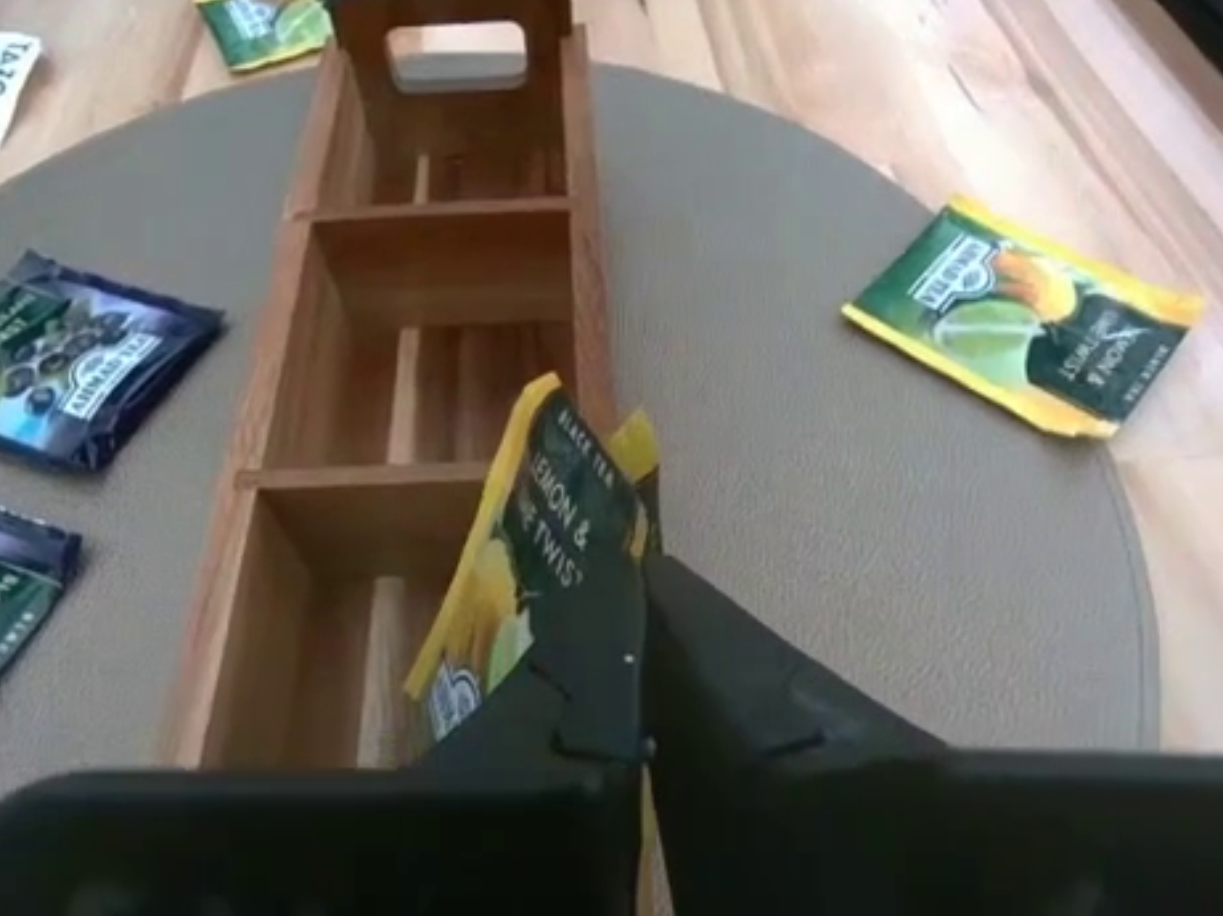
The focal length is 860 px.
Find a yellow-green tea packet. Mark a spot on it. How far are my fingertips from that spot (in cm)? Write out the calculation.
Where the fingertips would meet: pixel (646, 588), depth ~ 10.9 cm
Yellow-green tea packet: pixel (1017, 316), depth ~ 23.9 cm
Ahead = object depth - fingertip depth = 23.9 - 10.9 = 13.0 cm
Right of the fingertips ~ 11.6 cm
Down from the fingertips ~ -5.4 cm
Distance = sqrt(ahead**2 + right**2 + down**2) = sqrt(13.0**2 + 11.6**2 + (-5.4)**2) = 18.2 cm
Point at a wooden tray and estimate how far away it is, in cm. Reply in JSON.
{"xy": [435, 303], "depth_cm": 23.4}
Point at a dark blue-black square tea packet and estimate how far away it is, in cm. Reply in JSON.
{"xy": [46, 374], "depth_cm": 24.0}
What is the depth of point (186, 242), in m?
0.28
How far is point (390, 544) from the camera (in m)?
0.18
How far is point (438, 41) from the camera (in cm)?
34.2
